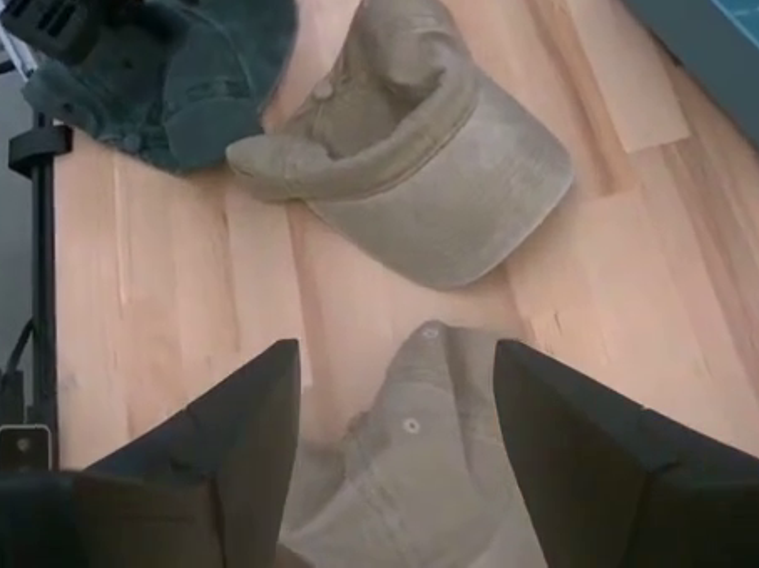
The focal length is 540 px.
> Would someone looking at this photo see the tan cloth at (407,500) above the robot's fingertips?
no
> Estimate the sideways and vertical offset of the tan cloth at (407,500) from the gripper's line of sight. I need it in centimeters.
right: 1.5 centimeters; down: 13.9 centimeters
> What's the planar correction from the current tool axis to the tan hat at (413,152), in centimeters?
right: 2.5 centimeters; up: 0.8 centimeters
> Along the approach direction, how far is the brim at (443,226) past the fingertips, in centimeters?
22.2 centimeters
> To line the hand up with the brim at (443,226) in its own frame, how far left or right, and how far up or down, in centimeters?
right: 4.4 centimeters; down: 3.5 centimeters
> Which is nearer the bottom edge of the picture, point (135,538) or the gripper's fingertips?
point (135,538)
